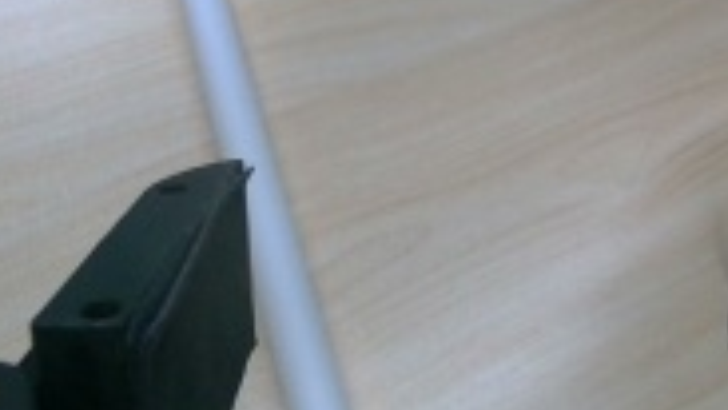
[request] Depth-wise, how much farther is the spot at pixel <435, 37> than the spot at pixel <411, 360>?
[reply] Approximately 4.8 cm.
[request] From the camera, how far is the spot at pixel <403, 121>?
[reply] It's about 23.0 cm away.
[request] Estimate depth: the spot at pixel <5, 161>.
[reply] About 22.0 cm.
